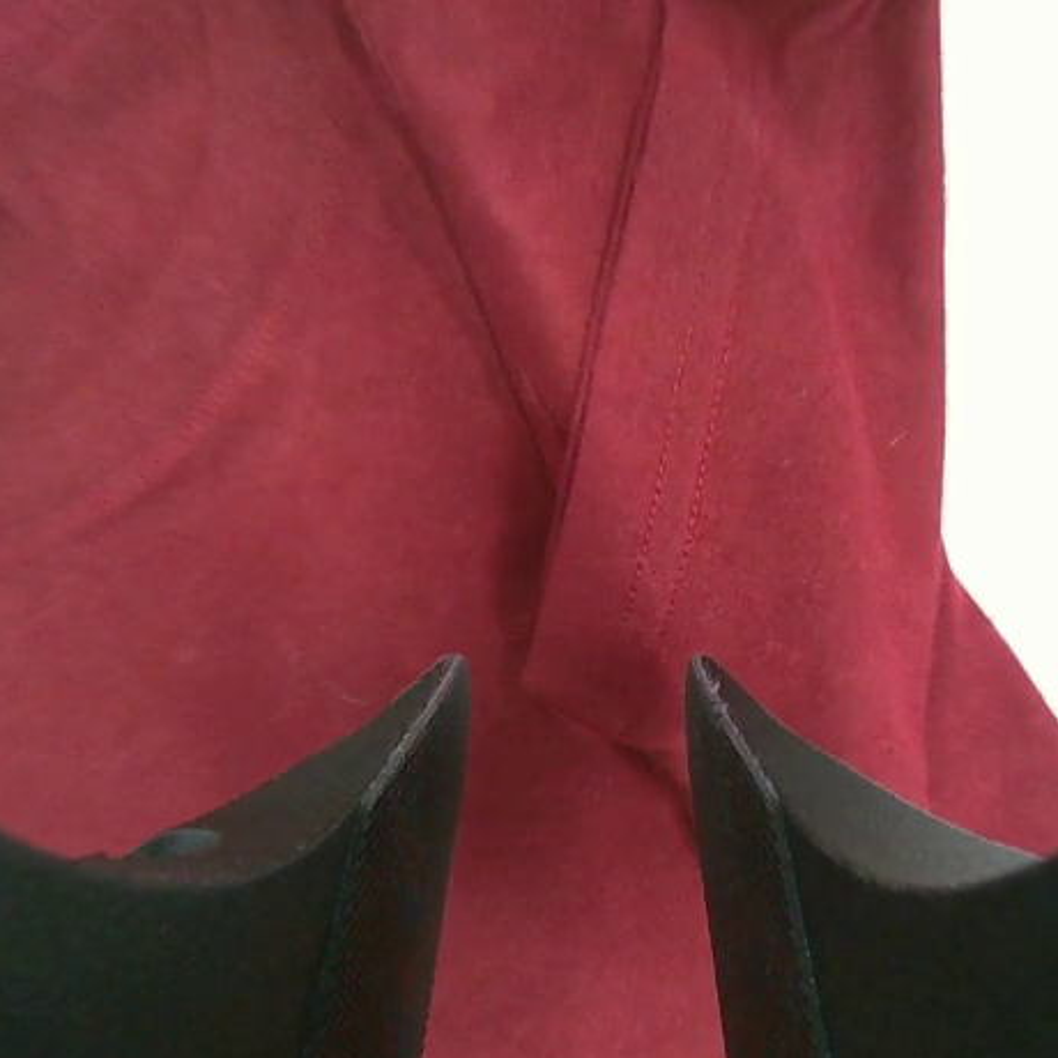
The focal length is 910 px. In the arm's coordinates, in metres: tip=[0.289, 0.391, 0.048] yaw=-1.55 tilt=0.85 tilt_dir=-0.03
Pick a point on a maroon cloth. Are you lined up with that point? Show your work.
Maroon cloth: at (369, 339)
Spot straight below the gripper: (568, 659)
Gap right in the picture ~ -0.038 m
Gap up in the picture ~ 0.061 m
Picture right, in the arm's axes = (cos(yaw), sin(yaw)) = (cos(-1.55), sin(-1.55)) = (0.021, -1.000)
Picture up, in the arm's axes = (-sin(yaw), cos(yaw)) = (1.000, 0.021)
Move = gap right * picture right + gap up * picture up = -0.038 * (0.021, -1.000) + 0.061 * (1.000, 0.021) = (0.060, 0.039) m
Goal = tip + move = (0.289, 0.391) + (0.060, 0.039) = (0.349, 0.430) m
Length of the move = sqrt(0.060**2 + 0.039**2) = 0.072 m
Lined up (within 0.02 m)? 0.072 >= 0.02, so no
